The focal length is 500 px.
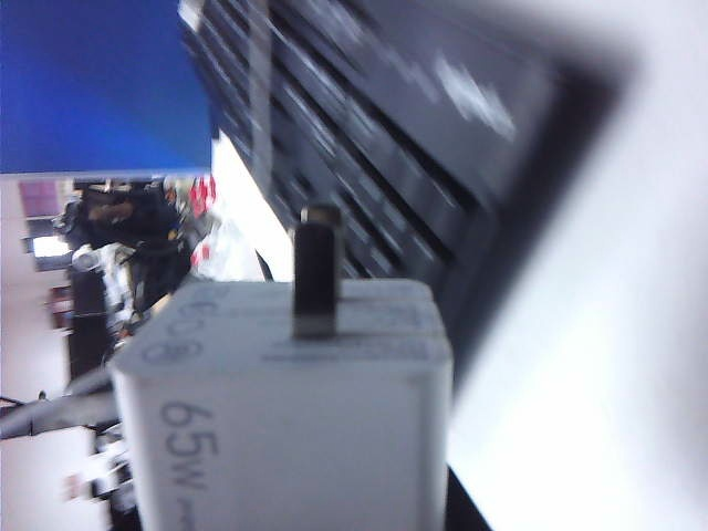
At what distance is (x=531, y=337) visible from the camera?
157 millimetres

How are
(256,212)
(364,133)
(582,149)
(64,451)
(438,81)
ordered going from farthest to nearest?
(64,451) > (256,212) > (364,133) > (438,81) > (582,149)

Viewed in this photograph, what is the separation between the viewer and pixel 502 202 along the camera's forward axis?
0.14 metres

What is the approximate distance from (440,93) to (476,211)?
4.4cm

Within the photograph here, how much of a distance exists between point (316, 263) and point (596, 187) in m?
0.09

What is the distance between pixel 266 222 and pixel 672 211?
30.9cm

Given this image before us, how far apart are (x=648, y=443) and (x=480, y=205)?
0.08 m

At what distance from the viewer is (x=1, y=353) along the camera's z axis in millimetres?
2639

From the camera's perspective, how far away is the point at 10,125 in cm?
60.1

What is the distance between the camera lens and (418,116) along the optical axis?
0.18m

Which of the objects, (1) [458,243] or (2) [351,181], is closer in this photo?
(1) [458,243]

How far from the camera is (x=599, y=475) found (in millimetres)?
137

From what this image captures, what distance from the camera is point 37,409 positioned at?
519mm

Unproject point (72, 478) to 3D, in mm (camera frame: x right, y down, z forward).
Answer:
(-1455, 1084, 2549)

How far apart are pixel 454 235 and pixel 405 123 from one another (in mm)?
51

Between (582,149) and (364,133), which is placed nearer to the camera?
(582,149)

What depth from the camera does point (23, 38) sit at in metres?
0.56

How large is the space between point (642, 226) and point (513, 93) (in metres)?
0.05

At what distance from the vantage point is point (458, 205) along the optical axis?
15.9 centimetres

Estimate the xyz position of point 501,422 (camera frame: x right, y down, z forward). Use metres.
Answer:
(0.048, 0.054, 0.171)

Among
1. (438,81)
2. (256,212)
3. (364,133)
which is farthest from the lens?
(256,212)

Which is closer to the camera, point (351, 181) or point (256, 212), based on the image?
point (351, 181)

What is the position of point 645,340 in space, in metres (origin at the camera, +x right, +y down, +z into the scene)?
(0.070, 0.019, 0.124)
